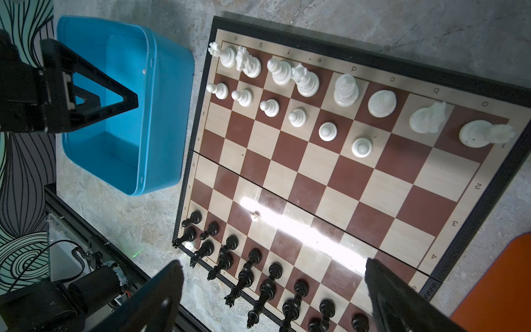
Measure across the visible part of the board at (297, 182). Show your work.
Physical size ≈ 29.2 cm
Edges: (187, 157), (480, 225)
Size in the image = √((480 - 187)² + (225 - 157)²) = 301 px
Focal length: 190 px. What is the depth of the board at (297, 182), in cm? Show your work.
Depth = focal length × physical size / size in the image = 190 × 29.2 / 301 = 18.4 cm
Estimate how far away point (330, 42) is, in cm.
16.6
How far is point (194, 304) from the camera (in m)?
0.307
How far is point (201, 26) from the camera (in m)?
0.231
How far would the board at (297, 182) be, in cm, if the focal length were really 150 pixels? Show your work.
Depth = focal length × physical size / size in the image = 150 × 29.2 / 301 = 14.6 cm
